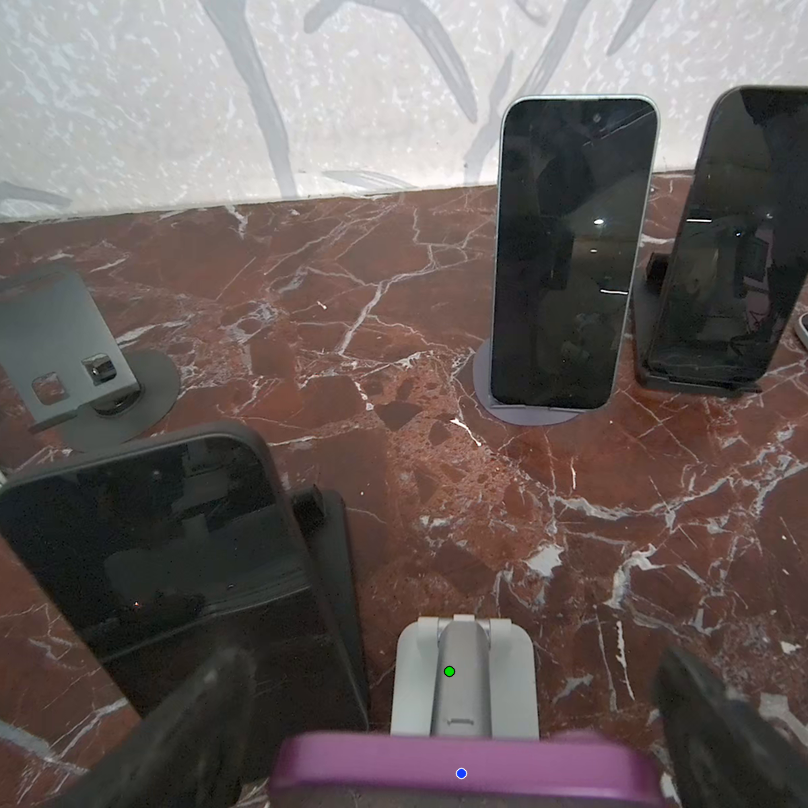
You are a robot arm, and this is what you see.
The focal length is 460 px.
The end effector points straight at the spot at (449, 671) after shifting 0.3 centimetres right and 8.1 centimetres down.
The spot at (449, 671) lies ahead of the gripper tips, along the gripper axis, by 5.6 centimetres.
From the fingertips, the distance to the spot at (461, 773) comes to 2.0 centimetres.
